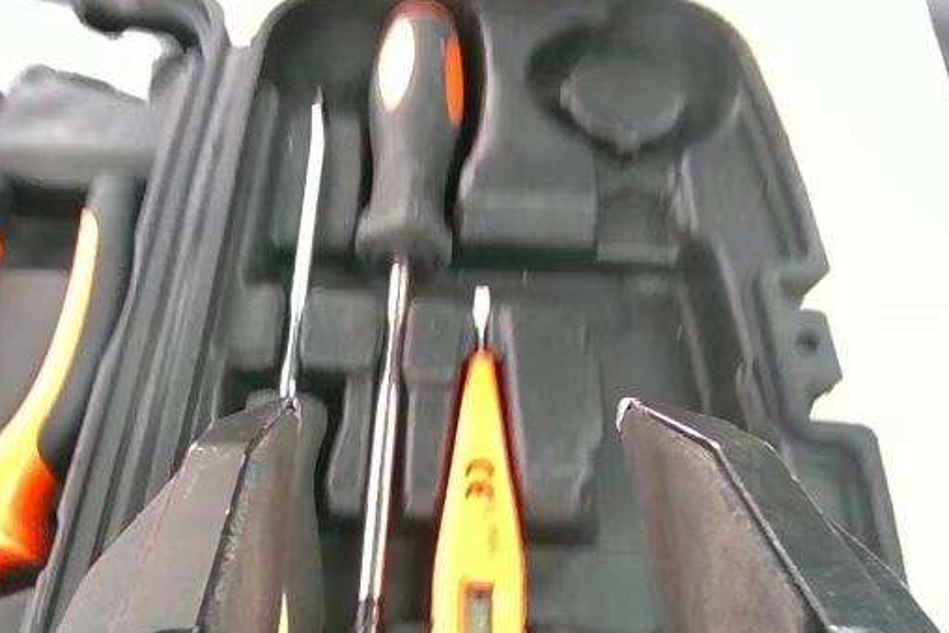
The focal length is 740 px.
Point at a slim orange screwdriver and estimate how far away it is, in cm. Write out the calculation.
Position in the image: (473, 555)
Endpoints: (432, 583), (525, 583)
Span in the image = 525 - 432 = 93 px
Real span: about 1.7 cm
Distance from the camera = focal length * real span / span in the image = 740 * 1.7 / 93 = 13.5 cm
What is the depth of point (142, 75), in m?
0.20
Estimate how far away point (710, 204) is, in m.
0.18
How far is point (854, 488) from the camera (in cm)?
13.8
